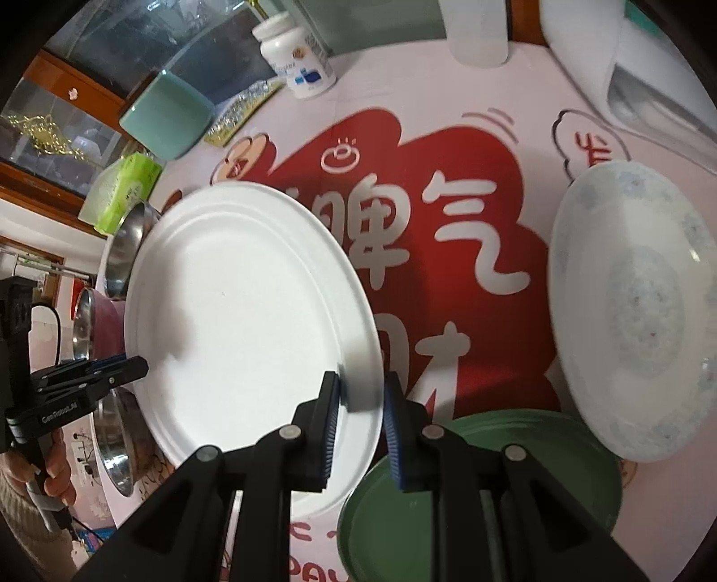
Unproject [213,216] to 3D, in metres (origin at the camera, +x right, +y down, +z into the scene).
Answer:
(-0.085, -0.053, 0.136)

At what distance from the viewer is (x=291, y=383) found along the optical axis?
139 mm

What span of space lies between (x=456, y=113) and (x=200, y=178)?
27.8cm

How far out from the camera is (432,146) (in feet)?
0.548

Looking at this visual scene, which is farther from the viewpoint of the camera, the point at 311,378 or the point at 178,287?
the point at 178,287

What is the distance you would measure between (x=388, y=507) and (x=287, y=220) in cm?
16.6

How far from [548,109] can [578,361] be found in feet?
0.651

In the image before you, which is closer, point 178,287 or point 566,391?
point 566,391

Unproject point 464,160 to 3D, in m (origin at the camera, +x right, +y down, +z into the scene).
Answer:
(0.071, -0.101, 0.158)

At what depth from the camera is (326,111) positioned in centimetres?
20.9

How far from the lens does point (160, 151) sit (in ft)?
0.886

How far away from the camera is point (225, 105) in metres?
0.280

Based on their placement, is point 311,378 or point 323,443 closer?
point 323,443

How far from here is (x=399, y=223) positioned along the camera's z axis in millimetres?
166

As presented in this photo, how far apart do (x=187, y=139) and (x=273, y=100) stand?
14.1 centimetres

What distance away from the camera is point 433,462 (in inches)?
2.66

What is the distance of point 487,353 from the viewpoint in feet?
0.447

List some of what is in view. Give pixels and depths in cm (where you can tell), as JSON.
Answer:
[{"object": "patterned white plate", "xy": [636, 308]}, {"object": "round table", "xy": [448, 215], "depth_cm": 15.6}, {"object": "green plate", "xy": [484, 497]}]
